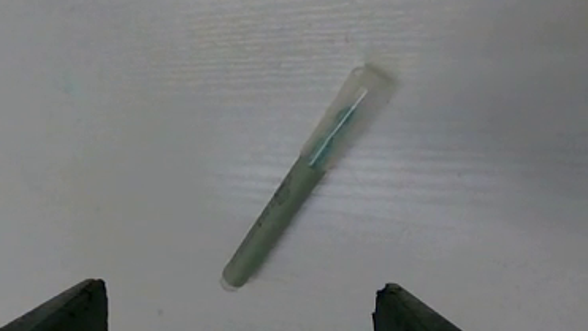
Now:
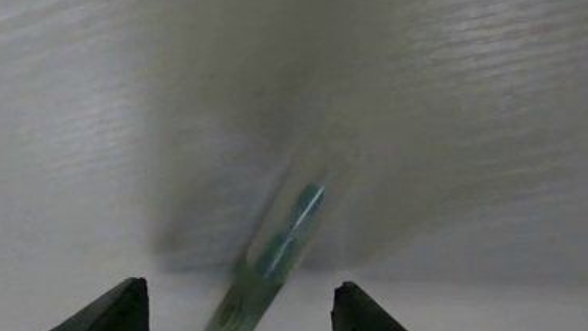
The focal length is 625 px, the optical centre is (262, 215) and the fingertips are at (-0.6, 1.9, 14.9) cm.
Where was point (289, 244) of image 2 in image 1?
[327, 145]
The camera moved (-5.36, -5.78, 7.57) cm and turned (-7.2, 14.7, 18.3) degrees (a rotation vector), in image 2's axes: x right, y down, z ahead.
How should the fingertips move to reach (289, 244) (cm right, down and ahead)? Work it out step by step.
In image 1: (327, 145)
Lens distortion: small
With the camera's turn undone = (327, 145) rotated by (7.2, -14.7, -18.3) degrees = (129, 72)
Shift in y = 72 - 244 = -172 px
Pixels from centre = 72 - 215 = -143 px
Depth = (focal length * move down - pixels from centre * move ahead) / shift = (625 * (-5.78) - (-143) * 7.57) / (-172) = (-3612.5 - (-1082.51)) / (-172) = -2529.99 / (-172) = 14.7 cm
Right of the camera = (x - centre x) * depth / focal length = (289 - 262) * 14.7 / 625 = 0.6 cm
Down from the camera = (y - centre y) * depth / focal length = (244 - 215) * 14.7 / 625 = 0.7 cm
Offset = (right, down, depth) - fingertips = (0.6, 0.7, 14.7) - (-0.6, 1.9, 14.9) = (1.2, -1.2, -0.2) cm
Would closing now pinch that exact spot? maybe
